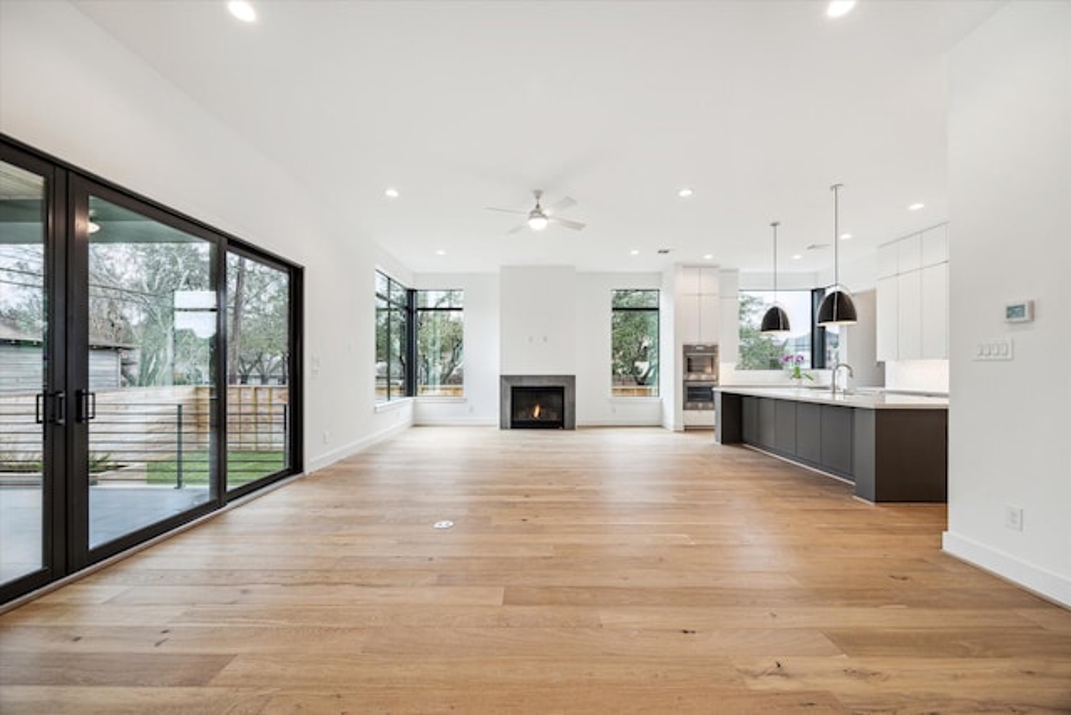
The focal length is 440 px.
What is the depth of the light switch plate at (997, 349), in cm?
234.2
